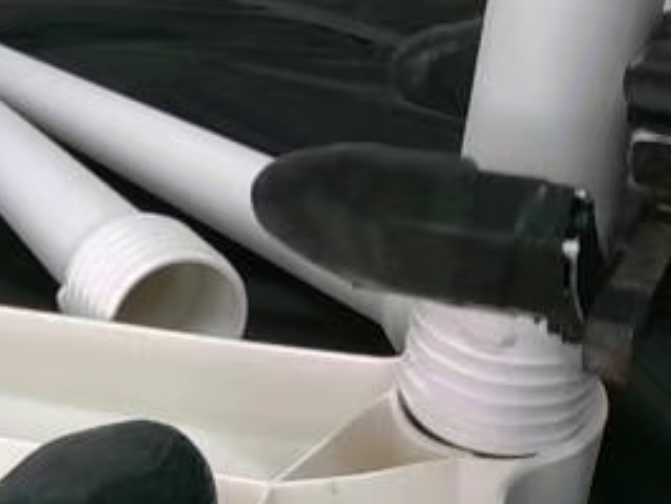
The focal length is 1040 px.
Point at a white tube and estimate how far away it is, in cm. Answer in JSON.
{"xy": [175, 158], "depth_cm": 42.3}
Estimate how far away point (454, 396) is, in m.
0.25
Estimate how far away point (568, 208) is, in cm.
18.3
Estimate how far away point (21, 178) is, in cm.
38.2
